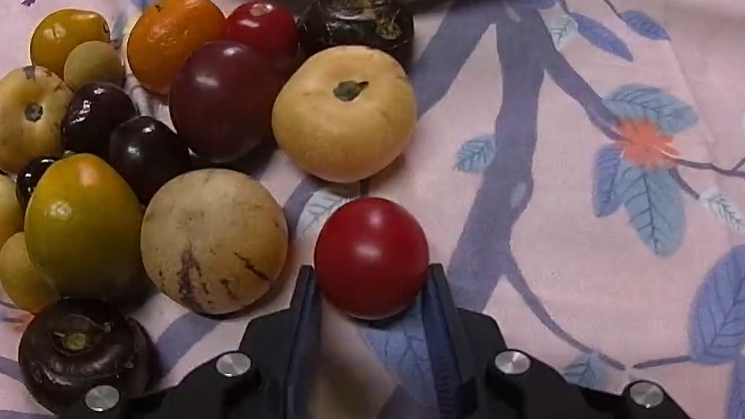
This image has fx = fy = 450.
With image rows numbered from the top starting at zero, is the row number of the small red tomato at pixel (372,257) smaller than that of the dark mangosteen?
yes
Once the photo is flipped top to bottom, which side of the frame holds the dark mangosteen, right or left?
left
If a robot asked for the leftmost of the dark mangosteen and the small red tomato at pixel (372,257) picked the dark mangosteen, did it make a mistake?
no
